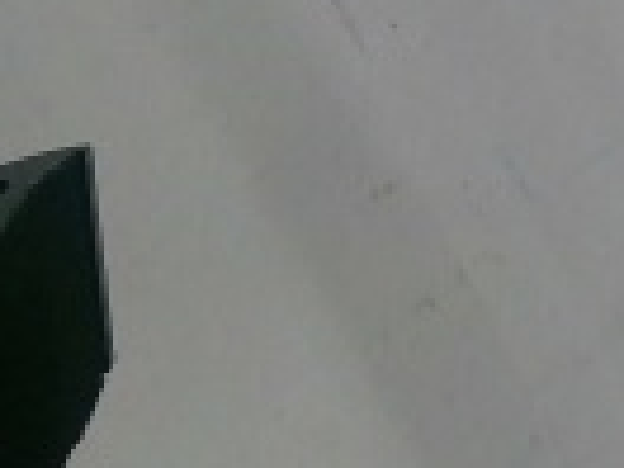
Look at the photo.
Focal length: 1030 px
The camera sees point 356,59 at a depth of 0.230m.
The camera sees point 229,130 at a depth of 0.229m.
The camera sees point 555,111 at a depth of 0.234m.
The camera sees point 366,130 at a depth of 0.231m.
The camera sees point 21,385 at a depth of 0.088m.
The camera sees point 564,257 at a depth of 0.238m.
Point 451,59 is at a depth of 0.231m.
